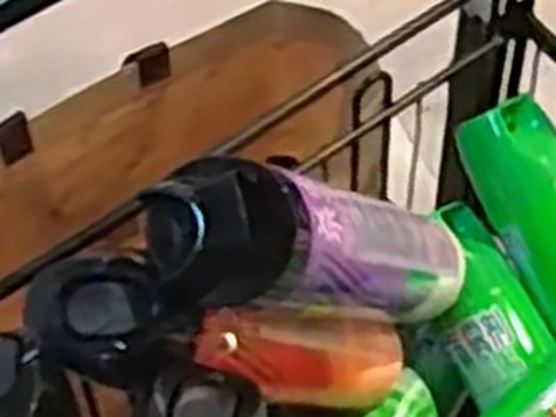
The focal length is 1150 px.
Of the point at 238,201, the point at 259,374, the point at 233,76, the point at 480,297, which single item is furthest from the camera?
the point at 233,76

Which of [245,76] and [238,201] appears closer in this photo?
[238,201]

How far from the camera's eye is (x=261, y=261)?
46.7 cm

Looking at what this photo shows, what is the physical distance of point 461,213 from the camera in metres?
0.739

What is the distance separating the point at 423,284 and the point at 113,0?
1347mm

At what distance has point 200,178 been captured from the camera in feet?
1.537

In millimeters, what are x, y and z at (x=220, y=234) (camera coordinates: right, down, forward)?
(-23, 11, 467)

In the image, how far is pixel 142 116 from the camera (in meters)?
0.778

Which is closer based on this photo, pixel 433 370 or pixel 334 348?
pixel 334 348

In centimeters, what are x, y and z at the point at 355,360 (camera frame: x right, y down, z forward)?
(4.3, 8.5, 65.5)

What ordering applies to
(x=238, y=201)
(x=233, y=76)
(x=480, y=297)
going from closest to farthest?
(x=238, y=201) < (x=480, y=297) < (x=233, y=76)

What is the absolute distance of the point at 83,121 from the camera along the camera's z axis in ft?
2.449

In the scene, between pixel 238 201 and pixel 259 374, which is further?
pixel 259 374

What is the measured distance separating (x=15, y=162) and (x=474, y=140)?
289 millimetres

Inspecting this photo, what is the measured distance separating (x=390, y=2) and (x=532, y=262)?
51.65 inches

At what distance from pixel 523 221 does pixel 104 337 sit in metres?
0.323

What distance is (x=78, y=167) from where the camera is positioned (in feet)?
2.517

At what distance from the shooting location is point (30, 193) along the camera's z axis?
2.455 feet

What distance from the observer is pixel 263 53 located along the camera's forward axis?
2.598 feet

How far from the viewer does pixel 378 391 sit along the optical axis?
0.698m

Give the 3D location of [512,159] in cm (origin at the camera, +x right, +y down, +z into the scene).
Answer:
(14.4, -3.1, 72.0)

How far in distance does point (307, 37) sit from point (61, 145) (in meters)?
0.186

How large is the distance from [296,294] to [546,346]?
225 millimetres
